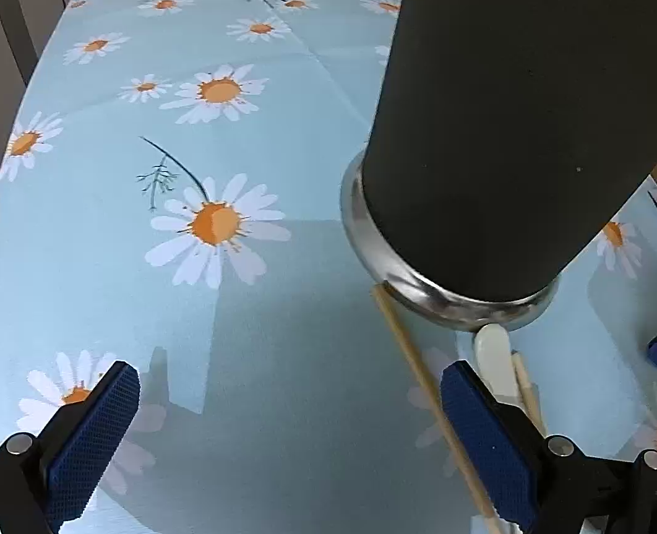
Estimate the distance between the camera and the point at (4, 67). I need it in millimeters. Answer: 680 mm.
Estimate the distance between the camera and the white spoon located at (498, 360). I need it in millimeters. Answer: 140 mm.
Estimate the distance between the camera and the tall black utensil holder located at (550, 81). I need it in millimeters. Answer: 68 mm.
Estimate the distance between the camera and the point at (196, 407). I need it in millimeters. Answer: 120 mm.
Estimate the distance between the camera and the point at (168, 118). I need it in millimeters. Answer: 195 mm.
